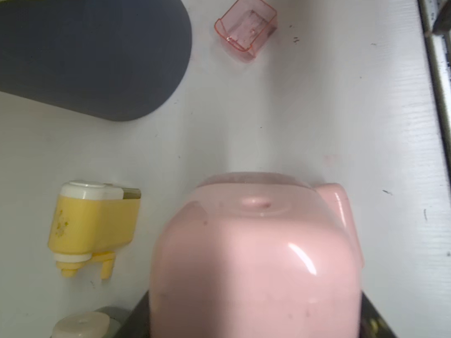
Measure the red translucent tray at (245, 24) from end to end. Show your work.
Actual size: about 7.4 cm
Endpoints: (227, 49), (266, 1)
Apparent size = sqrt((266 - 227)^2 + (49 - 1)^2) = 62 px
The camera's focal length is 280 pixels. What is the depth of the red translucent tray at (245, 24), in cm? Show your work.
Distance = focal length * actual size / apparent size = 280 * 7.4 / 62 = 33.4 cm
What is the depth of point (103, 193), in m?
0.287
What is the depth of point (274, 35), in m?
0.342
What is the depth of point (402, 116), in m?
0.292
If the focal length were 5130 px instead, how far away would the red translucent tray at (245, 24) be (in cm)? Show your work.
Distance = focal length * actual size / apparent size = 5130 * 7.4 / 62 = 612.3 cm
